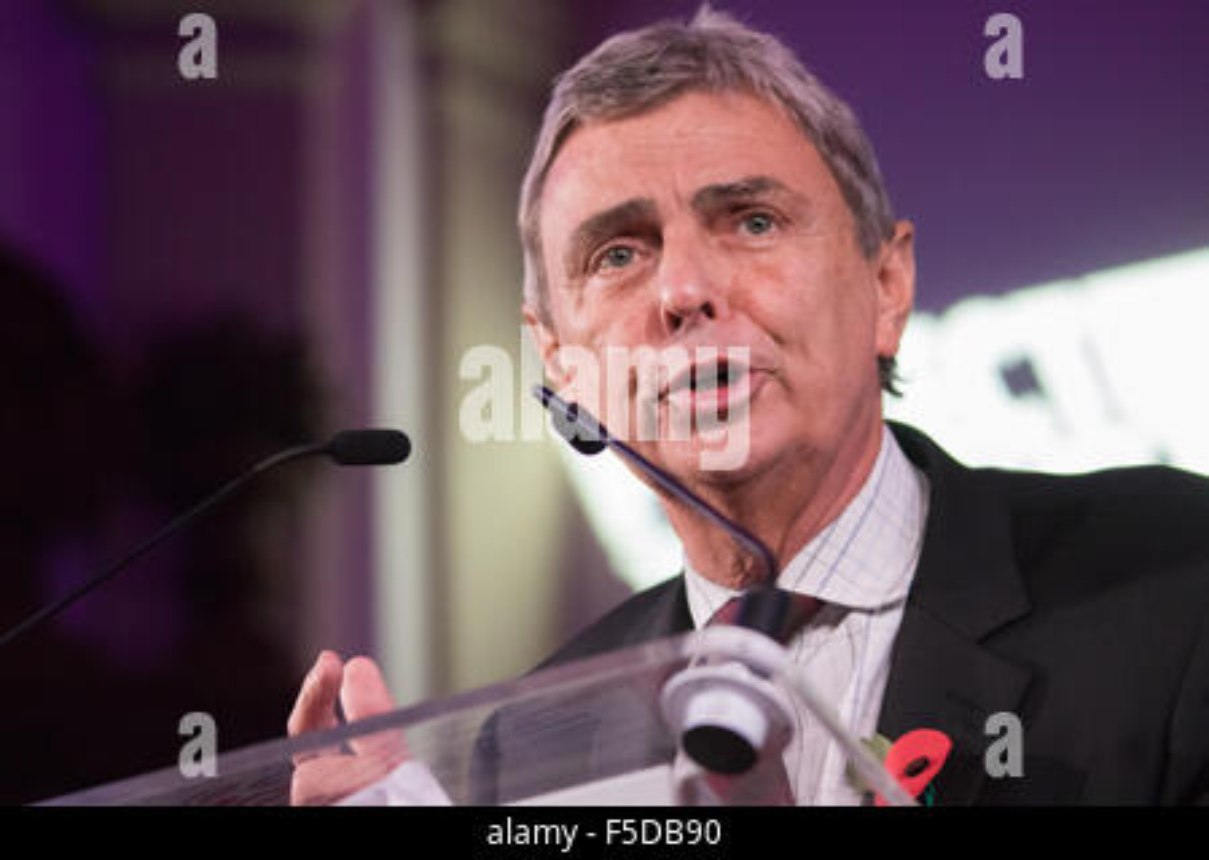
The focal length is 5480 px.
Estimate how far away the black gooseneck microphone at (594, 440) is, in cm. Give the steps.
Opposite edges: (544, 385), (783, 639)
Actual size across the line of sight ≈ 13.2 cm
Apparent size = √((783 - 544)² + (639 - 385)²) = 349 px
Depth = focal length × actual size / apparent size = 5480 × 13.2 / 349 = 207.3 cm
